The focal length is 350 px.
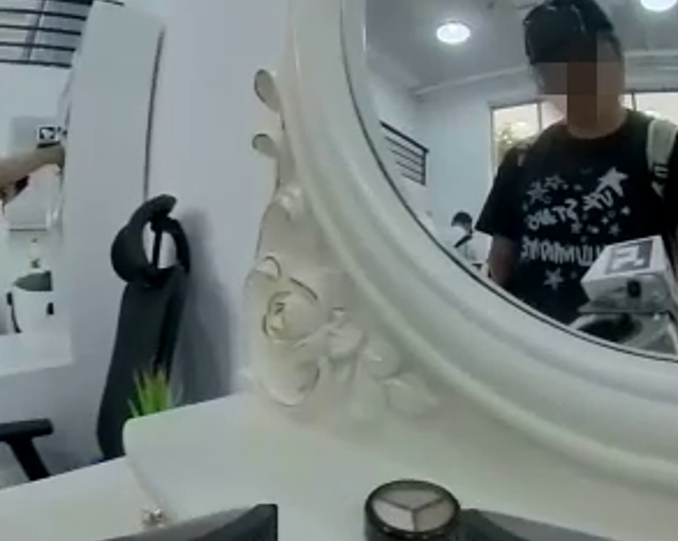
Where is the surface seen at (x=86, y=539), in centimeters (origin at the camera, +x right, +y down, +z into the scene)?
(-23.5, 22.5, 21.9)

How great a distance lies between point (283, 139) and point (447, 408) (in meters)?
0.247

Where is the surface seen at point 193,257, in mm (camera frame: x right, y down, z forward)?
(-306, -33, 725)

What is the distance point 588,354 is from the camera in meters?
0.129

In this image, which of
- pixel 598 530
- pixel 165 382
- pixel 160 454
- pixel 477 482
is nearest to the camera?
pixel 598 530

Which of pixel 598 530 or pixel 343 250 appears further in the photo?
pixel 343 250

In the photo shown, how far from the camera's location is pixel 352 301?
24.4cm

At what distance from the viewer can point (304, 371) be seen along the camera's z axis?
273 millimetres

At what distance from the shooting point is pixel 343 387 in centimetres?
24.6

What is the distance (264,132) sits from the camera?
0.308m

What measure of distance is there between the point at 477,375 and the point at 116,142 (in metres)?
1.246

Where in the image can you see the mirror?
(334, 225)

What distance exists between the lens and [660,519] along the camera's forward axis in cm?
9.5

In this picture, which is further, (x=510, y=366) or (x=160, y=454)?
(x=160, y=454)

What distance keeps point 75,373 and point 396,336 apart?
3.536 ft

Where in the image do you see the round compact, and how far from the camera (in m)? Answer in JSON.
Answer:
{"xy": [413, 521], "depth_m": 0.133}

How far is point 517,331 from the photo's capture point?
15.2 centimetres

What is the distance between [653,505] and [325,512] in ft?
0.564

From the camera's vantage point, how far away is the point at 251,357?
0.333 meters
